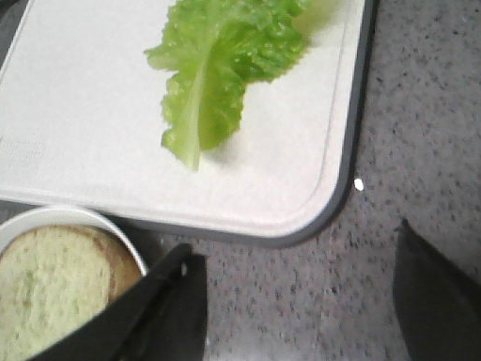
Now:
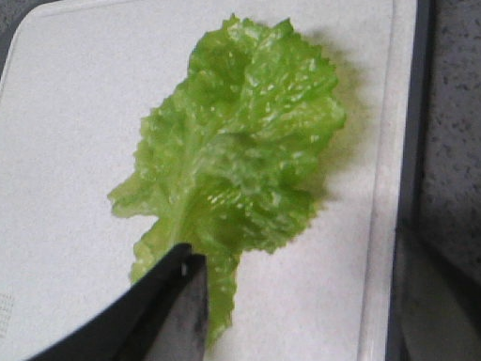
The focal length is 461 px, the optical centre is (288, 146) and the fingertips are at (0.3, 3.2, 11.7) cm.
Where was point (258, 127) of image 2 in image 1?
out of view
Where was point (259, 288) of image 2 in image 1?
[260, 104]
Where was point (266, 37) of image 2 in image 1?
out of view
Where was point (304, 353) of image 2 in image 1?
[292, 135]
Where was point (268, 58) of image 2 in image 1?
out of view
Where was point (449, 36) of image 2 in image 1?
out of view
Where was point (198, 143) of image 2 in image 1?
[219, 12]
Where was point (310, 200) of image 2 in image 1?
[301, 43]
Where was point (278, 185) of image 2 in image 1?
[284, 19]
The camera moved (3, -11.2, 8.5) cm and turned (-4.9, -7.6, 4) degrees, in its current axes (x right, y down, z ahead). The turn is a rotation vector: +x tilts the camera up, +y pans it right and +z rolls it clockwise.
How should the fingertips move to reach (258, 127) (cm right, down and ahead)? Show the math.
Same point in image 1: out of view, so can't triangulate
Estimated depth ~ 19.2 cm
Right of the camera = (x - centre x) * depth / focal length = (258 - 288) * 19.2 / 461 = -1.2 cm
Down from the camera = (y - centre y) * depth / focal length = (127 - 146) * 19.2 / 461 = -0.8 cm
From the fingertips = (right, down, depth) - fingertips = (-1.2, -0.8, 19.2) - (0.3, 3.2, 11.7) = (-1.5, -4.0, 7.5) cm
Would closing now pinch that exact spot? no
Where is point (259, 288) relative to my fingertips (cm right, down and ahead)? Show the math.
Same point in image 1: (260, 104)
Lens distortion: small
Corrected for the turn = (260, 104) rotated by (4.9, 7.6, -4) degrees = (317, 64)
Shift in y = 64 - 288 = -224 px
Pixels from centre = 64 - 146 = -82 px
Depth = (focal length * move down - pixels from centre * move ahead) / shift = (461 * (-11.2) - (-82) * 8.5) / (-224) = (-5163.2 - (-697)) / (-224) = -4466.2 / (-224) = 19.9 cm
Right of the camera = (x - centre x) * depth / focal length = (259 - 288) * 19.9 / 461 = -1.3 cm
Down from the camera = (y - centre y) * depth / focal length = (288 - 146) * 19.9 / 461 = 6.1 cm
From the fingertips = (right, down, depth) - fingertips = (-1.3, 6.1, 19.9) - (0.3, 3.2, 11.7) = (-1.6, 2.9, 8.2) cm
Would closing now pinch that exact spot? no
